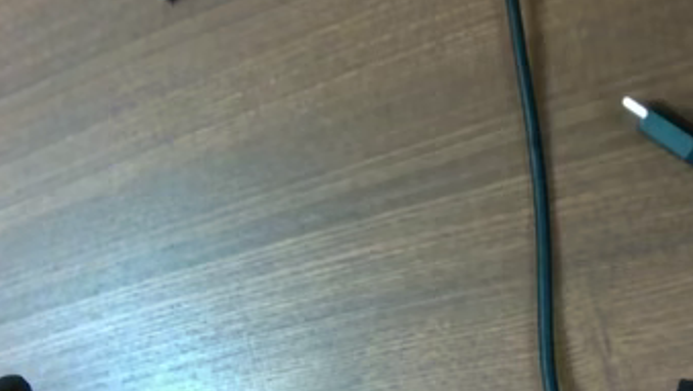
- true distance the surface at x=321, y=162 to the surface at x=681, y=351 (cm): 16.4
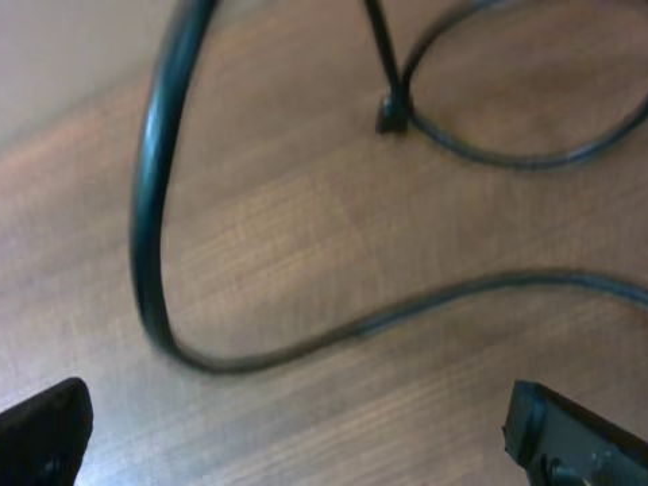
- true distance the surface at x=51, y=232 to the surface at x=213, y=236 (cm): 10.3
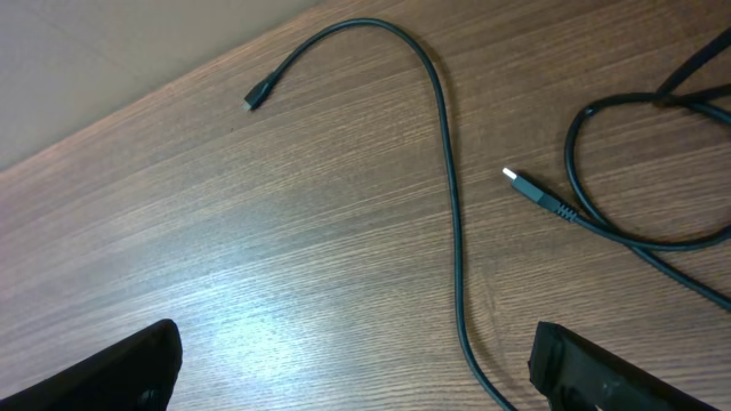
- true distance the surface at x=231, y=146 to the surface at x=110, y=214 (cm): 16.6
